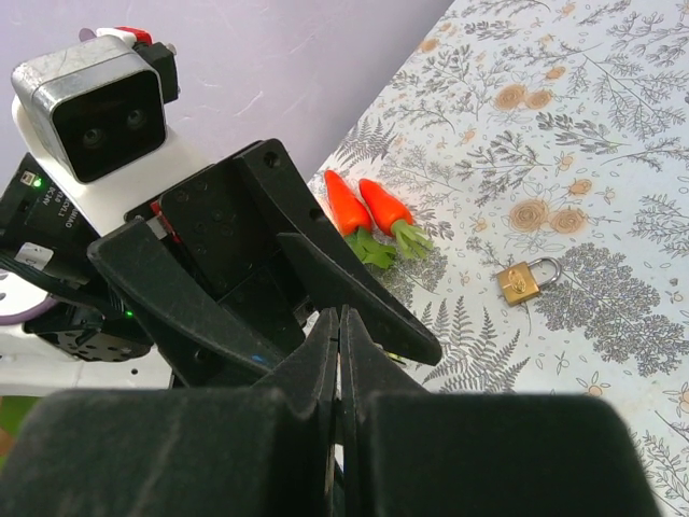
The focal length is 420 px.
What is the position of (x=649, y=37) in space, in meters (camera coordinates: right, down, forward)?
(0.326, -0.242, 0.448)

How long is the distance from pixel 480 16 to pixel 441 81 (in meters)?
0.12

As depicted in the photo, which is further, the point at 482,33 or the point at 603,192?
the point at 482,33

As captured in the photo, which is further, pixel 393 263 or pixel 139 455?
pixel 393 263

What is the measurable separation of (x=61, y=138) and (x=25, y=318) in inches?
7.69

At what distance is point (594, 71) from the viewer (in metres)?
0.47

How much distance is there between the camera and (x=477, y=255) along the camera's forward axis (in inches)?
18.20

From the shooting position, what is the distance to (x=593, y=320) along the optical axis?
1.192ft

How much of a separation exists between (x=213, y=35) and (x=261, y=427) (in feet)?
2.24

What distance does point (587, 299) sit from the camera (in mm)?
374

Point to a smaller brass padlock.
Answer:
[521, 282]

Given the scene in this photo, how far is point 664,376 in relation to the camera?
1.039ft

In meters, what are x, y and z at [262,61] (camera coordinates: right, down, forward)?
(-0.127, -0.309, 0.647)

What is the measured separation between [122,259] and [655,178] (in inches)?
17.24

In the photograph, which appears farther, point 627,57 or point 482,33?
point 482,33

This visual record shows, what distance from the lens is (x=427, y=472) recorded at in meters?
0.03

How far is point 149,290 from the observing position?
151 mm

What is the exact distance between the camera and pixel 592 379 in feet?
1.13
